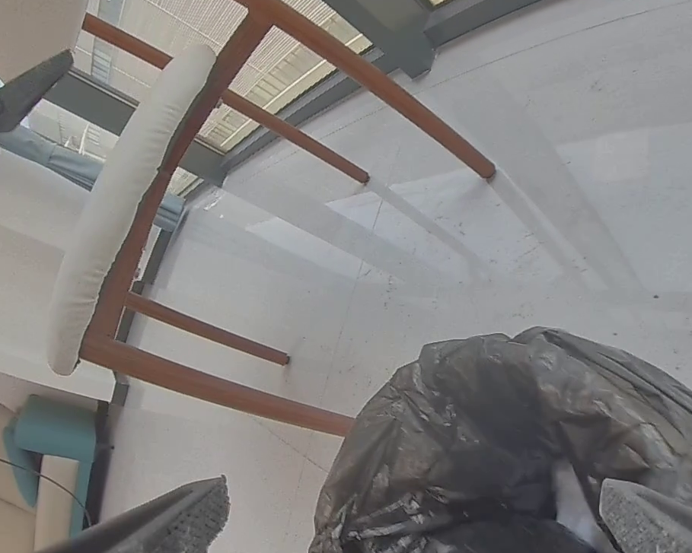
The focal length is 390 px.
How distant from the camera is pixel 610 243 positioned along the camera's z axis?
1.244 ft

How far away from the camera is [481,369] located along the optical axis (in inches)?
8.29

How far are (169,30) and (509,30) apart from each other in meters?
1.055

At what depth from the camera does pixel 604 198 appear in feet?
1.318

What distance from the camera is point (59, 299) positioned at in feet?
0.971

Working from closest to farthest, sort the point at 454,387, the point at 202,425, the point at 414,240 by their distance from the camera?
the point at 454,387 → the point at 414,240 → the point at 202,425

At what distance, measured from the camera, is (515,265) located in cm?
47.3

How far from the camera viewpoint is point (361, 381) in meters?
0.620

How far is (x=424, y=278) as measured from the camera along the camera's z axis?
596mm

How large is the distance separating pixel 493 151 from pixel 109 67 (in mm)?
1868

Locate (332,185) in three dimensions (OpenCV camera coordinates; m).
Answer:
(-0.036, -0.225, 0.971)

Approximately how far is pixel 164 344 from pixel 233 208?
677 mm

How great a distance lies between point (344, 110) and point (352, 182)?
1.128 feet

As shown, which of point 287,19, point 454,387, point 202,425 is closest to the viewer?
point 454,387

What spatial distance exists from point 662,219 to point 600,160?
4.82 inches

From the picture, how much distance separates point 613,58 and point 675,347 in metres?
0.431

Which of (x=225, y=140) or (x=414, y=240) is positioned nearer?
(x=414, y=240)

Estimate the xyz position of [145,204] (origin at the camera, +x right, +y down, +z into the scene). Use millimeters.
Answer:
(-186, -66, 352)

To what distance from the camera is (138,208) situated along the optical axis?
0.339 m

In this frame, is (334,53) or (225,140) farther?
(225,140)

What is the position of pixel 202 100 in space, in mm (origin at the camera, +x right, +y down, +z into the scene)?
(-154, -182, 394)

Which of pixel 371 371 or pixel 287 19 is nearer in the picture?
pixel 287 19

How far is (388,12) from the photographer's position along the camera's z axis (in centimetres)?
73.4
